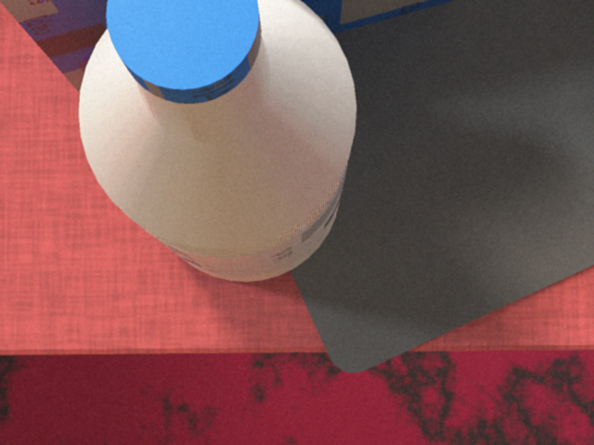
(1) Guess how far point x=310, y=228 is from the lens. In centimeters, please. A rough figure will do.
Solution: About 45 cm
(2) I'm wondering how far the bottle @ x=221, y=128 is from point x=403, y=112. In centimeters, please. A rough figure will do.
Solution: About 26 cm
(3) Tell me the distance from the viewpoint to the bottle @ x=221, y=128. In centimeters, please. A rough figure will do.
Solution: About 34 cm
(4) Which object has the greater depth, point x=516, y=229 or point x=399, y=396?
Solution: Point x=399, y=396
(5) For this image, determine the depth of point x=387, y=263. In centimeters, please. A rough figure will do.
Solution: About 59 cm
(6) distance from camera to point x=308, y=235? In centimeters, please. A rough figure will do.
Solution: About 48 cm
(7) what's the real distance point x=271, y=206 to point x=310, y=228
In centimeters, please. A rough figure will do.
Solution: About 7 cm
